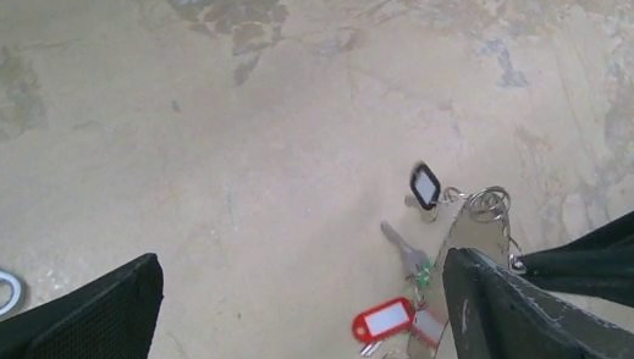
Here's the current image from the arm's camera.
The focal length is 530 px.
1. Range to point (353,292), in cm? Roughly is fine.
Roughly 39 cm from the viewpoint.
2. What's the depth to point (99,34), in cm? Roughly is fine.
Approximately 44 cm.
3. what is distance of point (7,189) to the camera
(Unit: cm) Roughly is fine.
Its depth is about 39 cm.
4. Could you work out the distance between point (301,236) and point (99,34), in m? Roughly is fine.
Just about 0.24 m.
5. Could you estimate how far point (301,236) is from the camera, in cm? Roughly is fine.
I'd say 40 cm.
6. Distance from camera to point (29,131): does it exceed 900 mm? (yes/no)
No.
